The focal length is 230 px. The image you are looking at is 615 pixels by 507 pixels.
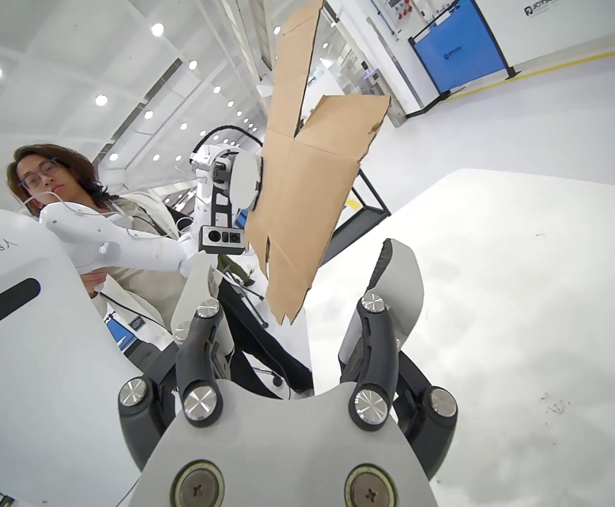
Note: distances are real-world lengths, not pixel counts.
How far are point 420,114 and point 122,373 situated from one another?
4.873 m

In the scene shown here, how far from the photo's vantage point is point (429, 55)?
3168 millimetres

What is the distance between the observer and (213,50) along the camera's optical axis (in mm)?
3814

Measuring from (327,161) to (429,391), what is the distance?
10.9 cm

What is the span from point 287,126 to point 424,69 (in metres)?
4.711

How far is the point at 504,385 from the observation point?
243 mm

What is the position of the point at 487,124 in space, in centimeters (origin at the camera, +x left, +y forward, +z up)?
(-190.6, 210.1, 128.0)

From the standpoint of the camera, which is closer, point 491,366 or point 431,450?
point 431,450

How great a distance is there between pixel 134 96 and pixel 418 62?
4.412 metres

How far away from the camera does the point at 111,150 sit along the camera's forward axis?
12.688ft

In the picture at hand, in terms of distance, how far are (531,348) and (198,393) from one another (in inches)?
14.30

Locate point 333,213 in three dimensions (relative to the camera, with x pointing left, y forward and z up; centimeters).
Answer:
(-1.9, 12.0, 2.0)

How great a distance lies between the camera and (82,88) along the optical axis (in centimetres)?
270.0

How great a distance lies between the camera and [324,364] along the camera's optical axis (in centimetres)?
45.7

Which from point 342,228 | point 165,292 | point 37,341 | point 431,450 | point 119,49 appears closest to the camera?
point 431,450

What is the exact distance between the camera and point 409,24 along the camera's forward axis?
306.1 cm

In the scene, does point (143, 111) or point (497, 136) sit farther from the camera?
point (143, 111)

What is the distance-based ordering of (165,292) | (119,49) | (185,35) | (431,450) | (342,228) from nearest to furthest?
(431,450) < (165,292) < (342,228) < (119,49) < (185,35)

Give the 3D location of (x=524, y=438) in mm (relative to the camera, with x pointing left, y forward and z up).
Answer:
(-225, 200, -179)

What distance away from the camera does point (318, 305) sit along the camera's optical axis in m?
0.621

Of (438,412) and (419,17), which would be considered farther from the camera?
(419,17)

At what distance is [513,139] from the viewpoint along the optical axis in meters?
1.651

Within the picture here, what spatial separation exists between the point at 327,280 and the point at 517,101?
116.65 inches
